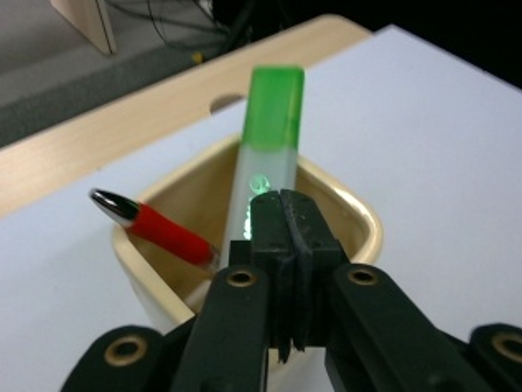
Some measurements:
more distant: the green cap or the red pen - the green cap
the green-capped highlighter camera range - 14.1 centimeters
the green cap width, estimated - 2.2 centimeters
